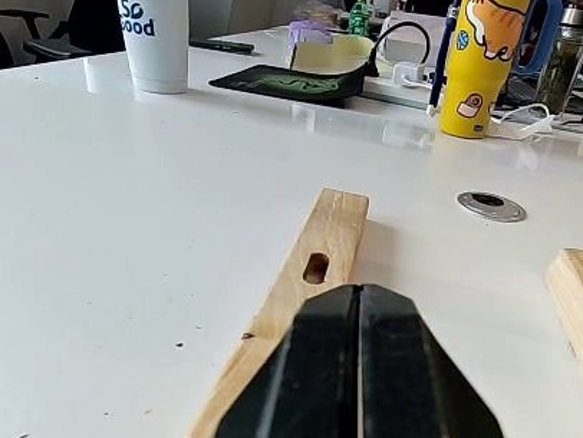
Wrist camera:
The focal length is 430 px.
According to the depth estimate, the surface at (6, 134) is 41cm from the camera.
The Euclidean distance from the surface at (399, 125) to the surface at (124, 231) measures 45cm.
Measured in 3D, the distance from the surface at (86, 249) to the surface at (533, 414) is 24cm.
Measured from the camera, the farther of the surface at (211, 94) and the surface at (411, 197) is the surface at (211, 94).
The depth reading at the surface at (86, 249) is 26cm.
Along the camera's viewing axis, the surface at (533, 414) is 16cm out.
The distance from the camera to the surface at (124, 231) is 27cm.
